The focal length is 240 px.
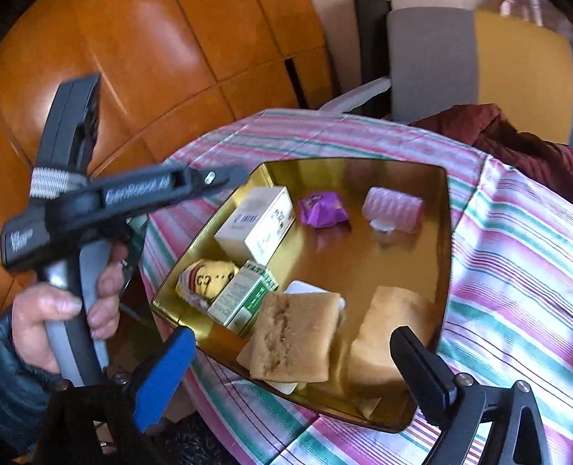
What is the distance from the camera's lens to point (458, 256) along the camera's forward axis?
0.701ft

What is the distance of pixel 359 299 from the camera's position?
0.222 meters

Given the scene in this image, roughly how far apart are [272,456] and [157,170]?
228 mm

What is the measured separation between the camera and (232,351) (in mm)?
225

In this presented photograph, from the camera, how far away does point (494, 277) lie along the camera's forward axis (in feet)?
0.584

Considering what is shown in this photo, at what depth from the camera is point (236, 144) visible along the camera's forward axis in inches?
25.16

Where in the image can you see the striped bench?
(528, 258)

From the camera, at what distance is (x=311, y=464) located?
0.411 ft

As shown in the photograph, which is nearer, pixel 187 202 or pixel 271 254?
pixel 271 254

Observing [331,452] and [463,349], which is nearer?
[331,452]

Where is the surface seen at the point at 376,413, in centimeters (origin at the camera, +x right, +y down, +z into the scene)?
(7.2, 14.2, 14.1)

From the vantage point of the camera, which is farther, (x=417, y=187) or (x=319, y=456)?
(x=417, y=187)

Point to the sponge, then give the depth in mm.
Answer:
[293, 338], 155 mm

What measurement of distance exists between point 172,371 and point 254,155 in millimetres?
520

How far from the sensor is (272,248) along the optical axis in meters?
0.294

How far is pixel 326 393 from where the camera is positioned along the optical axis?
168mm

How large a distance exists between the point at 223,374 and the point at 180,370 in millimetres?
148

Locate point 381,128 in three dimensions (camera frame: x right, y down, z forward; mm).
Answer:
(197, -225, 450)

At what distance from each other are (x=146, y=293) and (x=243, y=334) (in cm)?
23.2

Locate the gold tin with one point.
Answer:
(444, 226)
